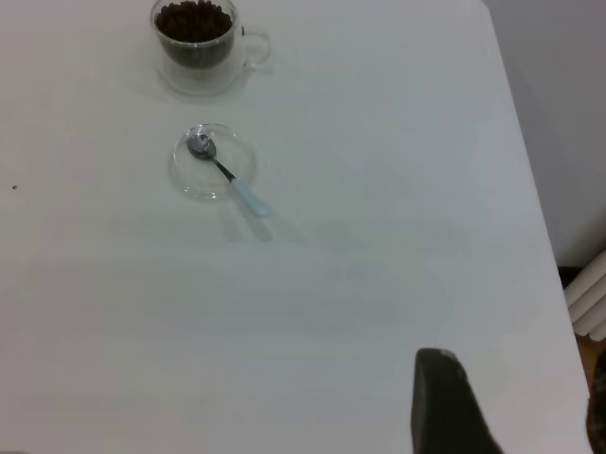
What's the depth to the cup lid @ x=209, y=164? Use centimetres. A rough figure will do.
Roughly 57 centimeters from the viewpoint.

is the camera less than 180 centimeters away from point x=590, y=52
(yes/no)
yes

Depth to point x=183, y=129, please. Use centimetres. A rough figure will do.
59 centimeters.

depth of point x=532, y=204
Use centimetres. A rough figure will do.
57 centimeters from the camera.

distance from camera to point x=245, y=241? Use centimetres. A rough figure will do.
Maybe 53 centimeters.

